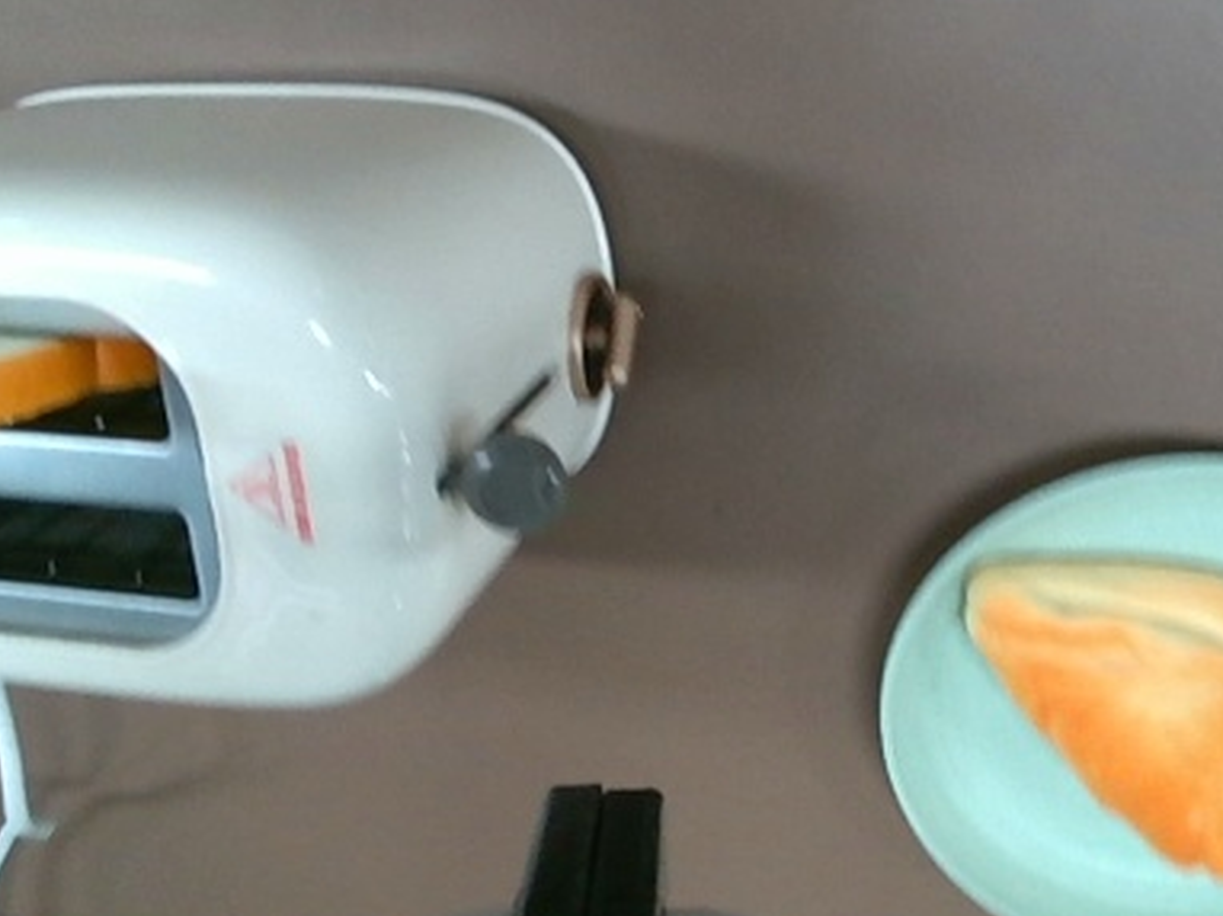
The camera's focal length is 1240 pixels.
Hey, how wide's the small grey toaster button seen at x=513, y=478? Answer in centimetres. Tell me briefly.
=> Close to 2.3 cm.
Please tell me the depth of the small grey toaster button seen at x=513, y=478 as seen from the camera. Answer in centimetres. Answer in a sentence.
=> That's 27.2 cm.
